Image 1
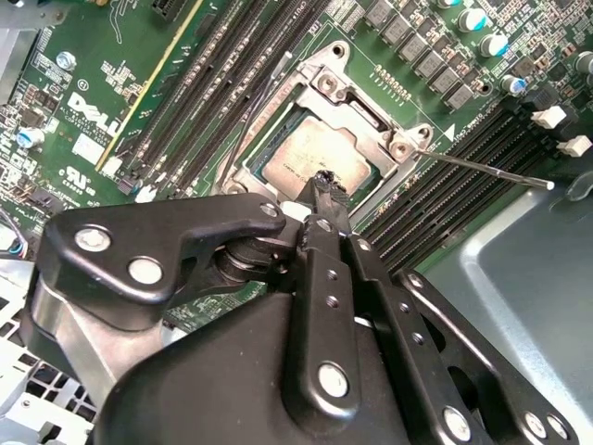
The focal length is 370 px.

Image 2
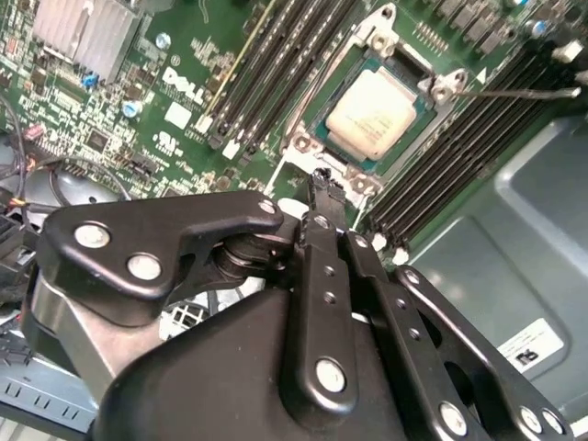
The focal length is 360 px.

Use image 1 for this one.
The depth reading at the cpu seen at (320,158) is 17.5 cm.
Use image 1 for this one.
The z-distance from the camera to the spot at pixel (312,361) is 6.6 cm.
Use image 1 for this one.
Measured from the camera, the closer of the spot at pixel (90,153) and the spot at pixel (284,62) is the spot at pixel (284,62).
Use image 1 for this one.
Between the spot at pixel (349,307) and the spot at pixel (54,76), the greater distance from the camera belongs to the spot at pixel (54,76).
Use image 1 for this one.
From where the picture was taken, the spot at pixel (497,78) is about 16.3 cm away.
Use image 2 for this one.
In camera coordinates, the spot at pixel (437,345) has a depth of 10.5 cm.
